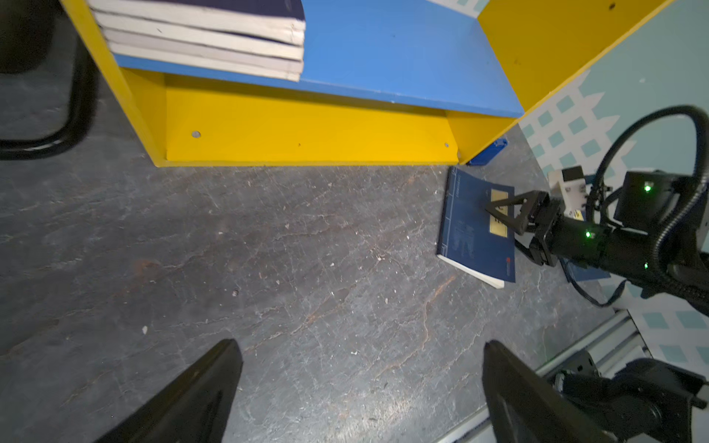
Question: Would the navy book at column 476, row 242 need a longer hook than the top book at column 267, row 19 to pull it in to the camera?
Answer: Yes.

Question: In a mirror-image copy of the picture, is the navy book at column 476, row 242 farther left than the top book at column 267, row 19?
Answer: Yes.

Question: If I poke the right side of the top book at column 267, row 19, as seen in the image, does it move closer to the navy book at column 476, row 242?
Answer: No.

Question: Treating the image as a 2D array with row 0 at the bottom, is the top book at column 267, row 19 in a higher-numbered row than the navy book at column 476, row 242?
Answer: Yes.

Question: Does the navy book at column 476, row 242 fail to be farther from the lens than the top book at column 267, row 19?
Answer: No.

